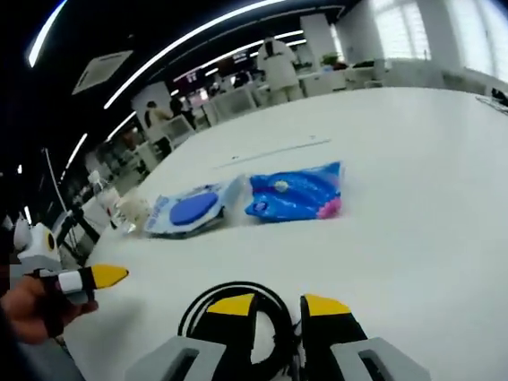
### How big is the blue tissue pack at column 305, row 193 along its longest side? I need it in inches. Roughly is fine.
5 in

